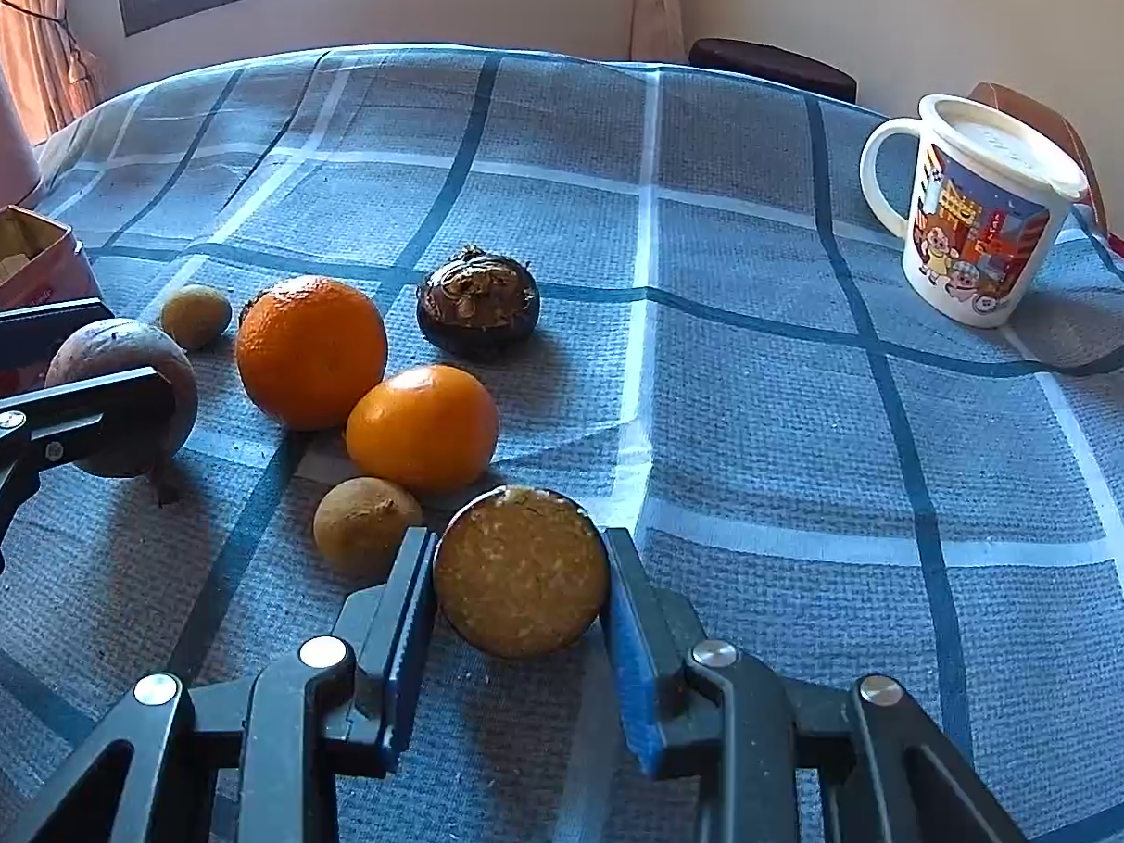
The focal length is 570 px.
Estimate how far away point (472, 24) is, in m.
1.44
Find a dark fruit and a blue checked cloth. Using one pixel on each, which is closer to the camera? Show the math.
Dark fruit: at (477, 304), depth: about 19.0 cm
Blue checked cloth: at (848, 450), depth: about 16.9 cm
Depths: 16.9 < 19.0
Closer to the camera: blue checked cloth
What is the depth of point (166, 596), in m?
0.13
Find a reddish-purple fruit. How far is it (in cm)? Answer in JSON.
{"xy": [112, 346], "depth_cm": 13.0}
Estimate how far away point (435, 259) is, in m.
0.25
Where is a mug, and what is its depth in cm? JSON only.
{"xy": [981, 236], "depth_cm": 18.9}
